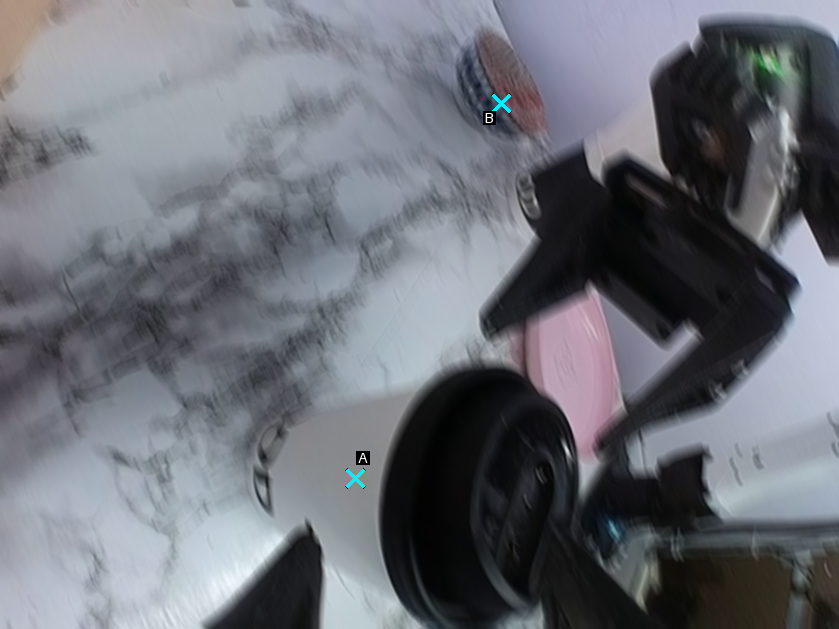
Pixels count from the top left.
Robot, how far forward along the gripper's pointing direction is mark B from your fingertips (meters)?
Around 0.323 metres to go.
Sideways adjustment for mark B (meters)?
About 0.060 metres right, I think.
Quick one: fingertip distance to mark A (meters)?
It's 0.035 metres.
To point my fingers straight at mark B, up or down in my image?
Move up in the image.
